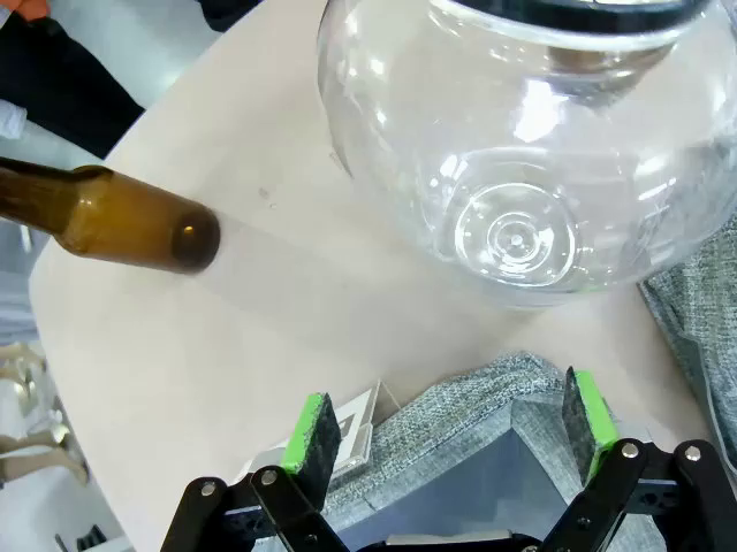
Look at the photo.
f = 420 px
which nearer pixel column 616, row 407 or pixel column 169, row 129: pixel column 616, row 407
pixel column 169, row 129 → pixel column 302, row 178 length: 15.2 cm
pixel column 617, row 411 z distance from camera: 20.6 cm
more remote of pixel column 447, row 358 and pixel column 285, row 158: pixel column 285, row 158
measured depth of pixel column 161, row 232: 23.4 cm
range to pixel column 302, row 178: 27.7 cm
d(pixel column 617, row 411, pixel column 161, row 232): 29.4 cm
